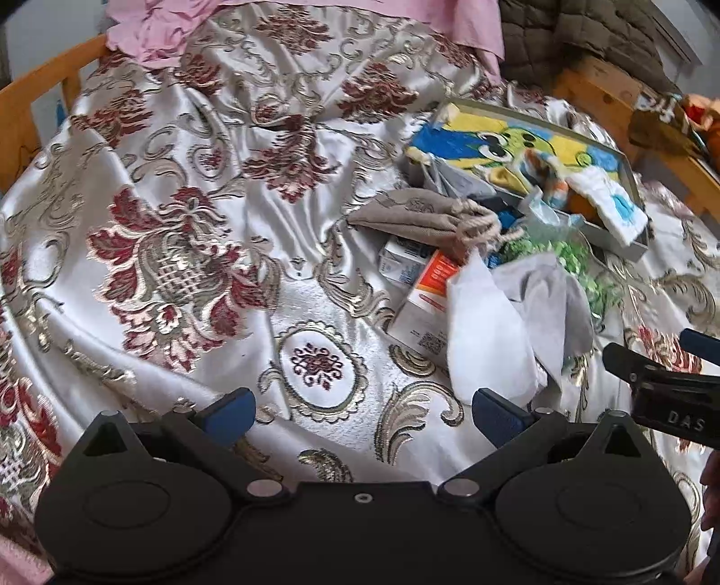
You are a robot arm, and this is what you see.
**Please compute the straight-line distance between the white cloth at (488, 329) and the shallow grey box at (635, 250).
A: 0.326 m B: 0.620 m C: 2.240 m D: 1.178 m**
A

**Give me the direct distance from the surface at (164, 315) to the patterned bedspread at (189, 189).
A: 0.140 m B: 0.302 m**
A

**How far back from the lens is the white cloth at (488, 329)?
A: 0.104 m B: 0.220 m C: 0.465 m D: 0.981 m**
B

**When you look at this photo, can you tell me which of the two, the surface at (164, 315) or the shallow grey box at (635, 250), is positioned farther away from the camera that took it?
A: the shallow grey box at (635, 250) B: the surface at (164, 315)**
A

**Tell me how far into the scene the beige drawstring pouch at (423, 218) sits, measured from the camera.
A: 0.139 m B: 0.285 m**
B

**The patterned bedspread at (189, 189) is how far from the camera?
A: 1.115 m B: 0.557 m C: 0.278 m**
C

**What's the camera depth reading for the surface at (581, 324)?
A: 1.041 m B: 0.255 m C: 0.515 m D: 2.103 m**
B

